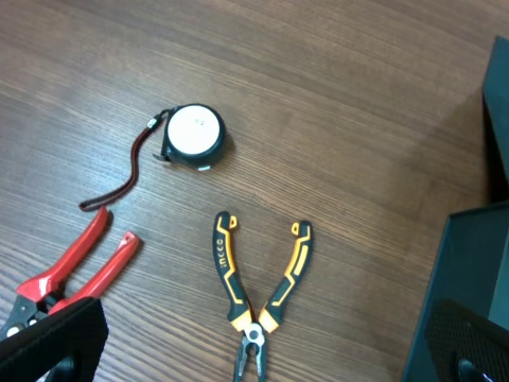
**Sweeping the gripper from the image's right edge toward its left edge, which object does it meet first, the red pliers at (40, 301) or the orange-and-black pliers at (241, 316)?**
the orange-and-black pliers

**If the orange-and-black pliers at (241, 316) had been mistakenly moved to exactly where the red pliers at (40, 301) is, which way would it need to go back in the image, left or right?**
right

